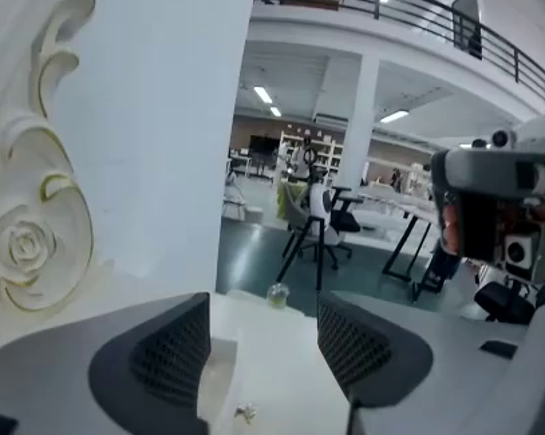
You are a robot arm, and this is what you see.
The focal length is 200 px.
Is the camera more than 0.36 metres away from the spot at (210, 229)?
yes

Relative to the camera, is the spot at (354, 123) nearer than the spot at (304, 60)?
yes

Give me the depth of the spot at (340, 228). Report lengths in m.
1.84

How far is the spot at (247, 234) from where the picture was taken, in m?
2.37

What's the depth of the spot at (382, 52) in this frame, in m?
1.69

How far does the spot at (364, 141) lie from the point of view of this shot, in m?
2.08

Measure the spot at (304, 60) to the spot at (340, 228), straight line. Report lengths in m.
2.42

